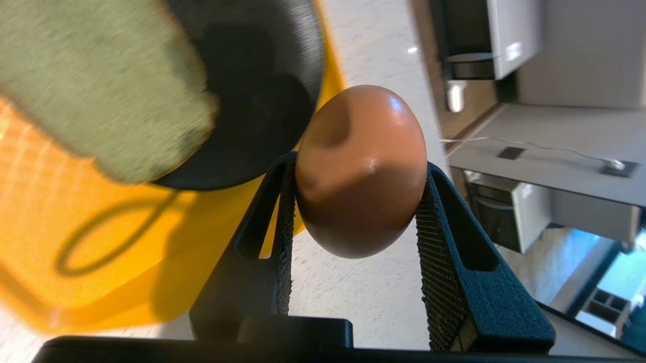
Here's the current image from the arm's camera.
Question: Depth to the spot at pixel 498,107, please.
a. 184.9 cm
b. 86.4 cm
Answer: a

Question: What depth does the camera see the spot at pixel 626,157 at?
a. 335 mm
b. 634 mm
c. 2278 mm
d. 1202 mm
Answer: d

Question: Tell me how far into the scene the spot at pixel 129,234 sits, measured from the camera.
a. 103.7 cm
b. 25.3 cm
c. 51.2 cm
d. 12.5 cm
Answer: b

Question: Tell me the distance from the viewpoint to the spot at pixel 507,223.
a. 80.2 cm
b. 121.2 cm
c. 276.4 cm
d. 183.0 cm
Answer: d

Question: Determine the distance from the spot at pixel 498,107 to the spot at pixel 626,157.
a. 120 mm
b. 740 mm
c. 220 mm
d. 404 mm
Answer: b

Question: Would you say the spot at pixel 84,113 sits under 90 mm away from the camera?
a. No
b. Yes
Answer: a

